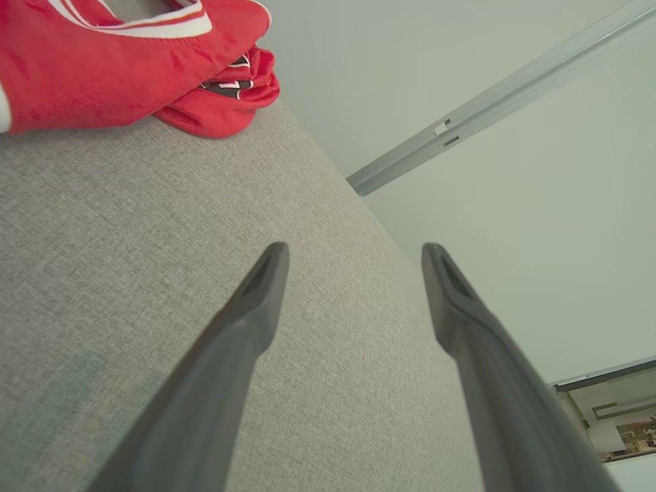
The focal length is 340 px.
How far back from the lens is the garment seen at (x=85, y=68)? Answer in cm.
13.4 cm.
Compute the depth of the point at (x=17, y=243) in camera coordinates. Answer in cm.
12.6 cm.
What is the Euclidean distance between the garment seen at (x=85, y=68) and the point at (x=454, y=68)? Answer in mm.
580 mm.
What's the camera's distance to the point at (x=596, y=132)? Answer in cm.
56.9 cm.
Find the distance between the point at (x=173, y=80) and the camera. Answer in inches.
6.8 in.
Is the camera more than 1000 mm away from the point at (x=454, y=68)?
No.
